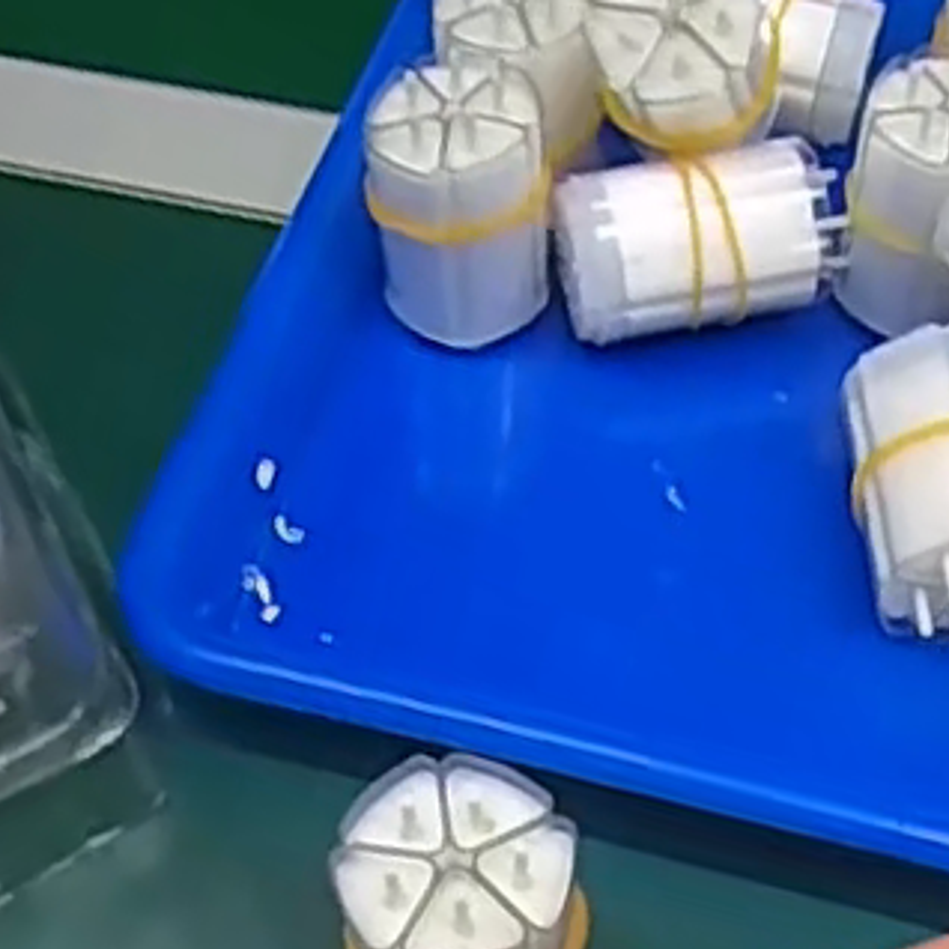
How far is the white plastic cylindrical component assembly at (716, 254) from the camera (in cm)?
39.1
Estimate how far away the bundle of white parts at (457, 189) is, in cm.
38.6
